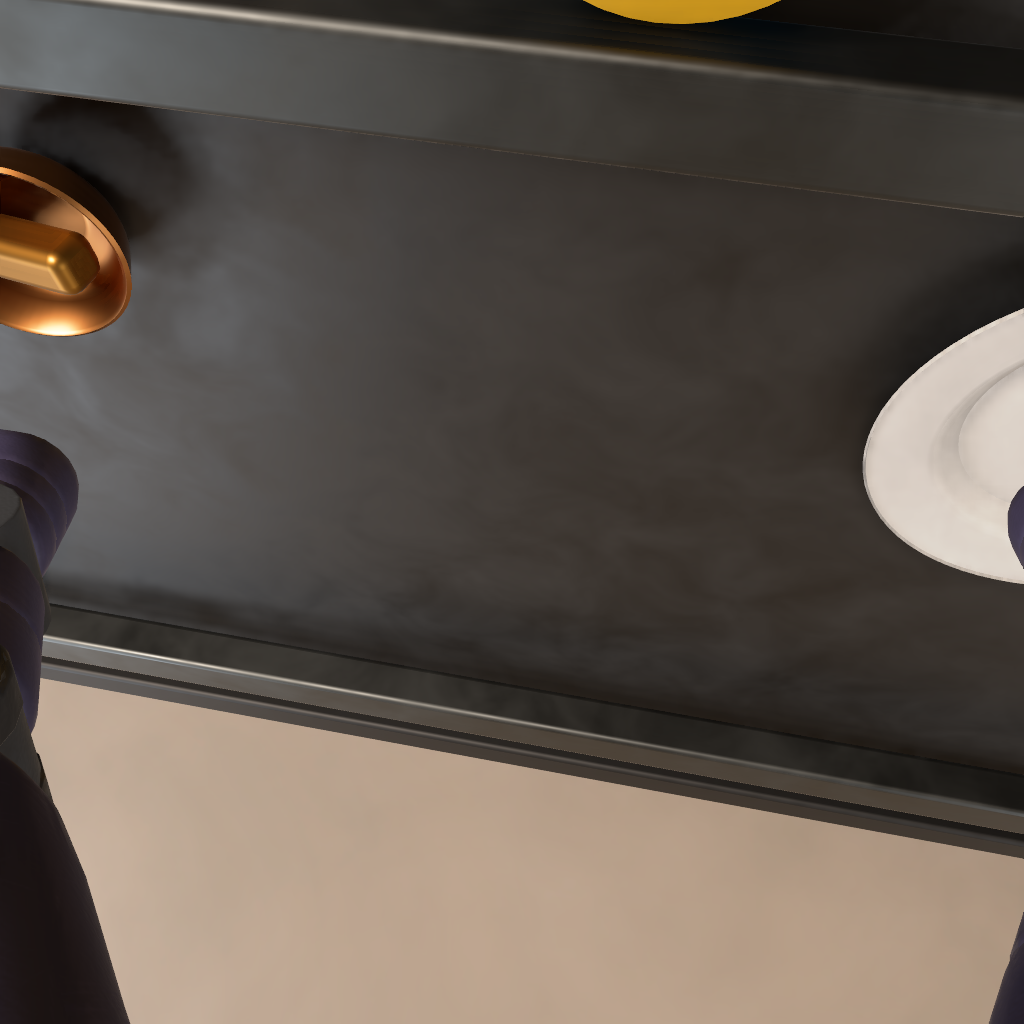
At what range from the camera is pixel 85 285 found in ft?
1.15

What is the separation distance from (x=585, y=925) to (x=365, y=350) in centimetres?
86.7

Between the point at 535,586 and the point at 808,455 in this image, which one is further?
the point at 535,586

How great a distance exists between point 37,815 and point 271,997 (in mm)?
1100

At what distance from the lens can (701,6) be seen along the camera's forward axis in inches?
9.27

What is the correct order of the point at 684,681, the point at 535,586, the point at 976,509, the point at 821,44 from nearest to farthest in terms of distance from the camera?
1. the point at 821,44
2. the point at 976,509
3. the point at 535,586
4. the point at 684,681

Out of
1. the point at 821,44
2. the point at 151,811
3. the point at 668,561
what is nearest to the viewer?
the point at 821,44

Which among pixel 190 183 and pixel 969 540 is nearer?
pixel 190 183

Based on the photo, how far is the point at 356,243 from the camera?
0.36 meters

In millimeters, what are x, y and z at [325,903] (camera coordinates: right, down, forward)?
(-212, 446, 1085)

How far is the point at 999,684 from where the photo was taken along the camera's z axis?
0.55 m

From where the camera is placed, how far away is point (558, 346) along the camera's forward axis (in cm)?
38.9

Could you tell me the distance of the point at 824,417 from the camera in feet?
1.29

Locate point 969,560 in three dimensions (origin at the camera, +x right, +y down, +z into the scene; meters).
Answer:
(0.205, 0.022, 0.427)

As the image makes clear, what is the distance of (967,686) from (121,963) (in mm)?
937

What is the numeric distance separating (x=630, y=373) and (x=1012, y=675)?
0.31 m

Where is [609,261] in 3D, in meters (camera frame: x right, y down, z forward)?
(0.036, -0.092, 0.349)

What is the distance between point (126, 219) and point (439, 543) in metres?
0.23

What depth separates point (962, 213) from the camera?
1.007 feet

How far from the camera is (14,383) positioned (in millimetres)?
479

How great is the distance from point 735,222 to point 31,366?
1.122ft

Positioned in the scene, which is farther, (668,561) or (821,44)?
(668,561)

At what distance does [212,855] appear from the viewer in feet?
3.65
